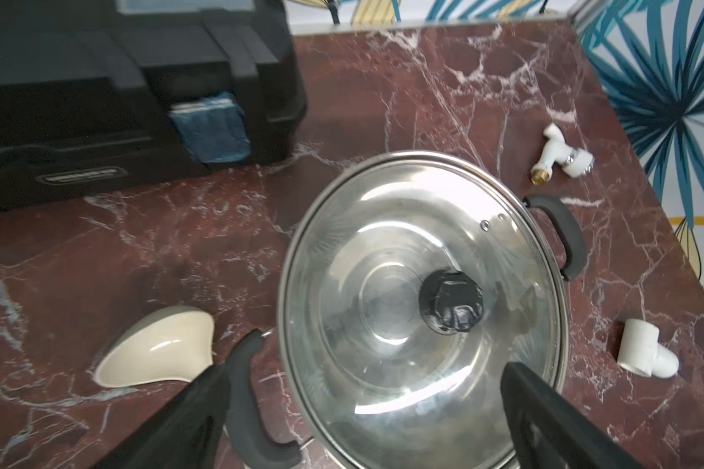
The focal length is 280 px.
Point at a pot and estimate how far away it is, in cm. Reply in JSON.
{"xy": [435, 293], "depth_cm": 20.4}
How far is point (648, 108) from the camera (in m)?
0.545
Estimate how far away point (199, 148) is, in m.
0.249
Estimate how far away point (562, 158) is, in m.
0.446
